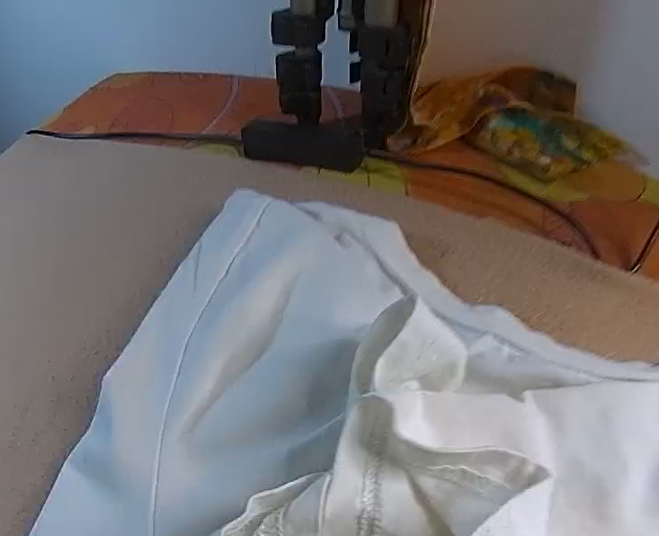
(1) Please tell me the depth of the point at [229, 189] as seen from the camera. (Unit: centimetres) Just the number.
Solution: 28.6
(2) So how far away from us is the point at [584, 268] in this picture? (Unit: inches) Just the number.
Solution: 8.9
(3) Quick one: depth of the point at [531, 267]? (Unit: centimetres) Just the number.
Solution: 23.0
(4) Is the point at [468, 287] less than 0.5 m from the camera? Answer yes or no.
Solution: yes
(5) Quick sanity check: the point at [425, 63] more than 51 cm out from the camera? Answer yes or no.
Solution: no
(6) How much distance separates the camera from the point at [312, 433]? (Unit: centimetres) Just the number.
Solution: 16.9
